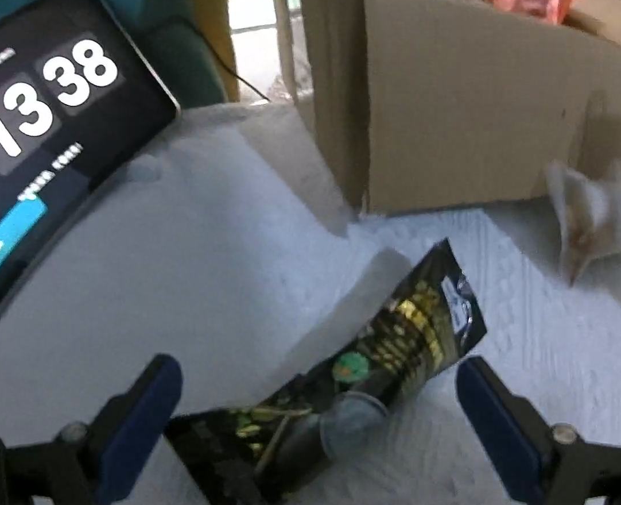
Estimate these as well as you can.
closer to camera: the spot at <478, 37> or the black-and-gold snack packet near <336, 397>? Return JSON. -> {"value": "black-and-gold snack packet near <336, 397>"}
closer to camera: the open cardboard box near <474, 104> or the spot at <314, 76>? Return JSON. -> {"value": "open cardboard box near <474, 104>"}
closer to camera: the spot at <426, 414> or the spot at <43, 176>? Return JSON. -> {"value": "spot at <426, 414>"}
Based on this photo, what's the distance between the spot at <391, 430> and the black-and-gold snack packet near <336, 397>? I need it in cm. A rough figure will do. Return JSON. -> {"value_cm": 4}
